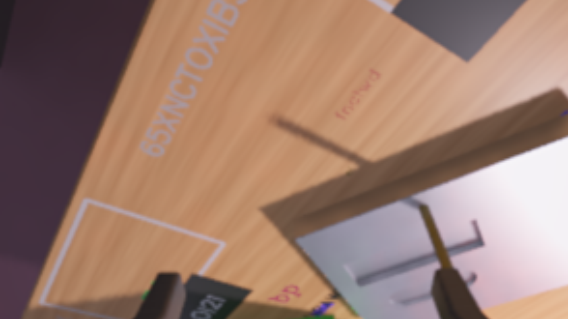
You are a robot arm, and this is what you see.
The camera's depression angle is 49 deg.
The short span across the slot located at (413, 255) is 30 millimetres.
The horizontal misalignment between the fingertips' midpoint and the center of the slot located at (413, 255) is 126 millimetres.
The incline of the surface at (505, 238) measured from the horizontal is 0 deg.
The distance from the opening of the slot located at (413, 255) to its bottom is 5 millimetres.
